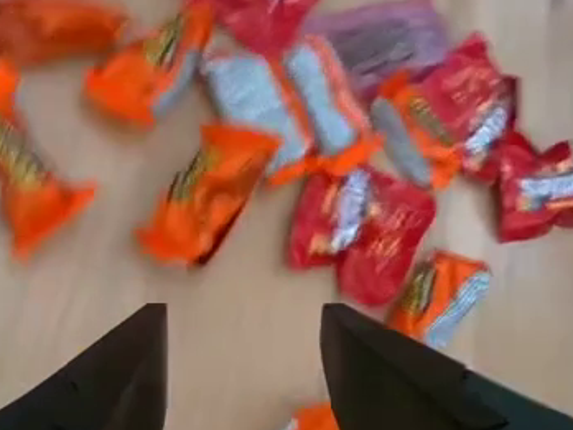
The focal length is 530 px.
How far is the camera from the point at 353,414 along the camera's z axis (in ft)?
0.296

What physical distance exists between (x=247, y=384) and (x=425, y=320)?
9.4cm

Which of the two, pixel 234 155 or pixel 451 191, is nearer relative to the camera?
pixel 234 155

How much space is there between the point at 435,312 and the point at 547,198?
0.121 meters

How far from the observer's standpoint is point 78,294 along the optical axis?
8.26 inches

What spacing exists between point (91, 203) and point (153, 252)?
0.037 metres

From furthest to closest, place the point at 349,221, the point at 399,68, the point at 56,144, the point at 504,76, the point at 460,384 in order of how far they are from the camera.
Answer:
the point at 504,76 > the point at 399,68 > the point at 349,221 > the point at 56,144 > the point at 460,384

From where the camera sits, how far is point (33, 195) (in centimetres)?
18.9

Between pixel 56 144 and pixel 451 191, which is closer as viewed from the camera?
pixel 56 144

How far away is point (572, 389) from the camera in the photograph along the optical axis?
1.115ft

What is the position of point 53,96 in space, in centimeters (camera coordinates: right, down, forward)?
(-10.3, -5.3, 22.4)

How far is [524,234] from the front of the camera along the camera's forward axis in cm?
34.6

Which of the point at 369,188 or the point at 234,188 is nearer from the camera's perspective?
the point at 234,188

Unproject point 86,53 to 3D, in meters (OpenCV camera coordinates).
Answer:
(-0.092, -0.074, 0.236)

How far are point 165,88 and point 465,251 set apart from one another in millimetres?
195

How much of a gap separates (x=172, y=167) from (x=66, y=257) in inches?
2.54

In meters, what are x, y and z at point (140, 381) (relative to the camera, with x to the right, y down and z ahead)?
(-0.022, 0.025, 0.076)

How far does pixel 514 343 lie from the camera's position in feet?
1.068

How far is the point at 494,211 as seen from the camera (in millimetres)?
344

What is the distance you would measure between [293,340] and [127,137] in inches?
4.82

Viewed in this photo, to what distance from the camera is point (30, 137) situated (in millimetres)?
215

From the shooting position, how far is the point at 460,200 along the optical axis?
0.332 m

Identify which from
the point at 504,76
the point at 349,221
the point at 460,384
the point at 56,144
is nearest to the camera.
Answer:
the point at 460,384
